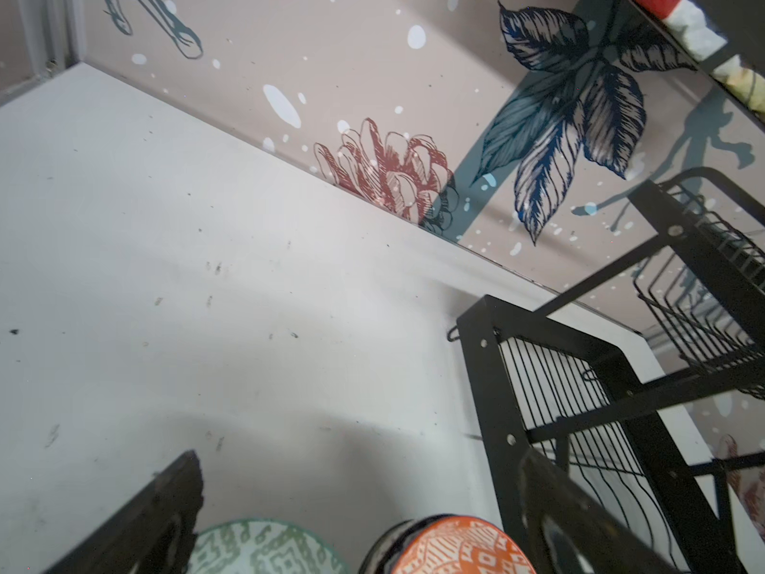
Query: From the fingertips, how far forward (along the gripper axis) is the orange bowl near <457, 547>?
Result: The forward distance from the fingertips along the approach axis to the orange bowl near <457, 547> is 3.0 cm.
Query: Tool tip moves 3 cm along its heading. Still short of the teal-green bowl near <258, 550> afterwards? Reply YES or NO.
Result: NO
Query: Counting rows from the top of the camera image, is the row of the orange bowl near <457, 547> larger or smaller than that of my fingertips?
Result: The row number is larger for the orange bowl near <457, 547>.
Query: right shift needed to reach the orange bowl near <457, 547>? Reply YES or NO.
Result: YES
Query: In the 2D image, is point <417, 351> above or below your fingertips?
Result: In the 2D image, point <417, 351> is above the fingertips.
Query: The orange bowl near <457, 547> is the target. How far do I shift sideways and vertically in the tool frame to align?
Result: The sideways and vertical offset from the gripper's axis to the orange bowl near <457, 547> is 5.3 cm right and 10.8 cm down.
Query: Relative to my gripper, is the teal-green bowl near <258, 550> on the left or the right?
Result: Compared with the jaws, the teal-green bowl near <258, 550> is off to the left.
